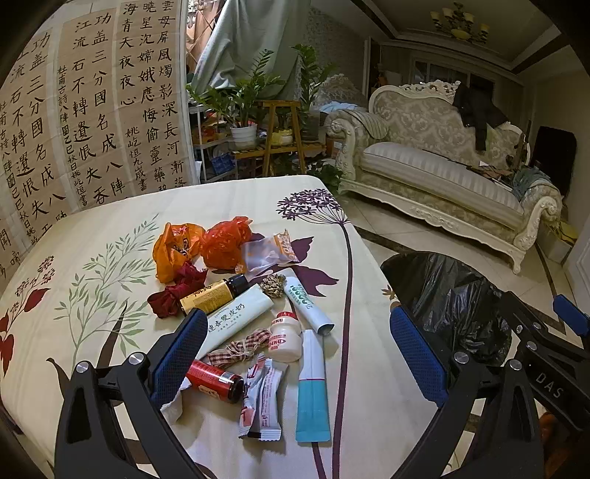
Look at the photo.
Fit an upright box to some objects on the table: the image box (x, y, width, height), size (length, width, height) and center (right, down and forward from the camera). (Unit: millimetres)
- small white plastic bottle: [268, 311, 34, 52]; [40, 25, 24]; [-8, 79, 173] mm
- dark red cloth: [147, 261, 60, 58]; [64, 33, 30]; [-118, 53, 203] mm
- teal and white tube: [283, 276, 51, 59]; [74, 19, 21]; [8, 59, 203] mm

